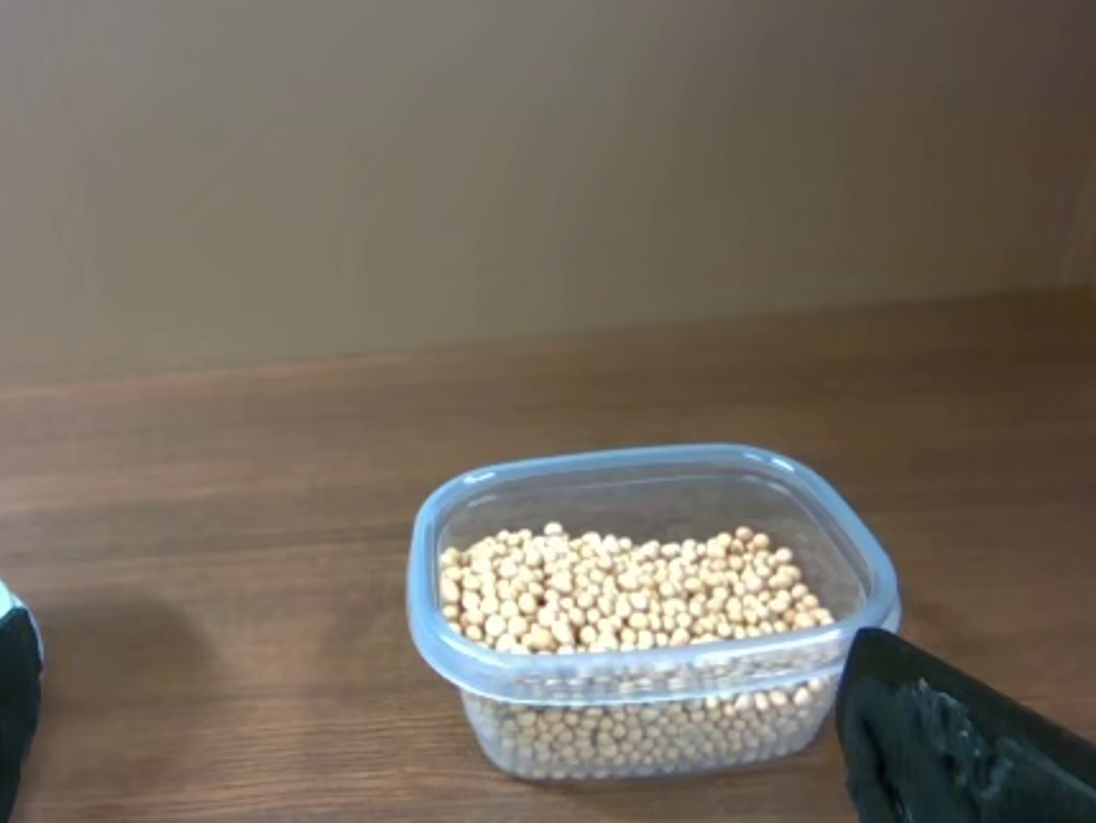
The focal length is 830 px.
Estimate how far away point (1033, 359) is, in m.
0.537
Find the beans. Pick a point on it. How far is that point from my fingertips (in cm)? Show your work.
Where the fingertips would meet: at (439, 666), depth: about 9.5 cm
Beans: at (629, 594), depth: about 30.4 cm
Ahead = object depth - fingertip depth = 30.4 - 9.5 = 20.9 cm
Right of the fingertips: about 6.9 cm
Down from the fingertips: about 5.1 cm
Straight-line distance = sqrt(ahead^2 + right^2 + down^2) = sqrt(20.9^2 + 6.9^2 + 5.1^2) = 22.6 cm
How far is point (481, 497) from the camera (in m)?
0.335
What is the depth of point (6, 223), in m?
0.583
